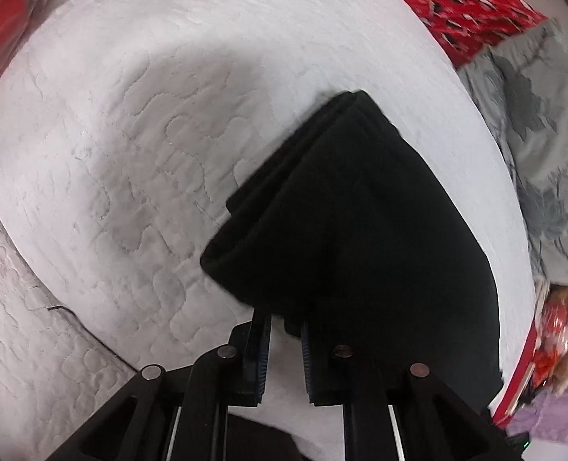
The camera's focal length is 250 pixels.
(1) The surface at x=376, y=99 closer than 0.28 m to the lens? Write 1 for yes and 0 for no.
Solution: 1
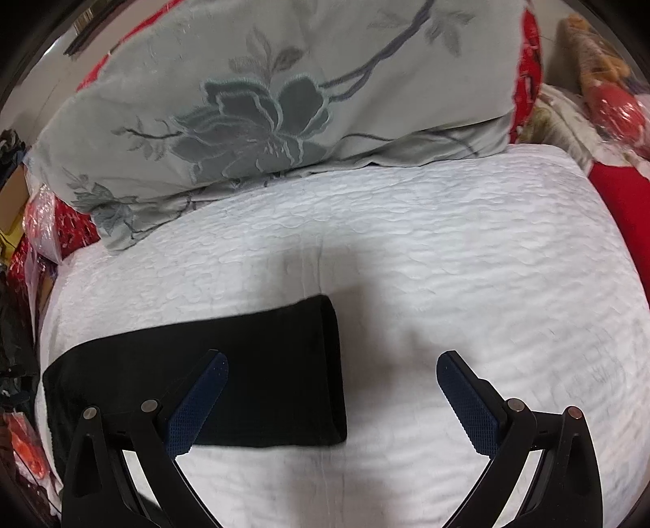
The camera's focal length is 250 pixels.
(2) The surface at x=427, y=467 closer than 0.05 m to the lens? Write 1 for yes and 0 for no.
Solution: 0
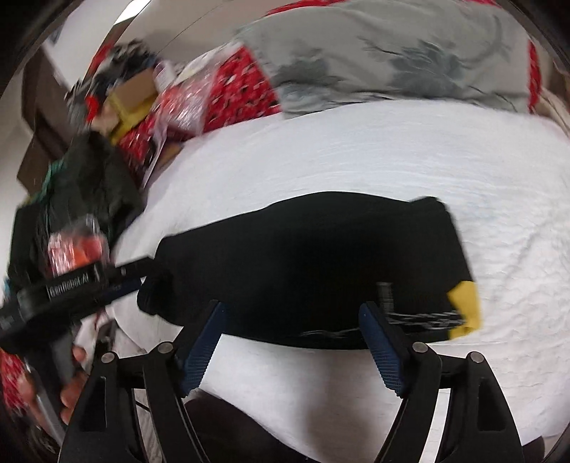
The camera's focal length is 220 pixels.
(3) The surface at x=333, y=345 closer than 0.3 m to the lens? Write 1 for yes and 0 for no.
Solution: 1
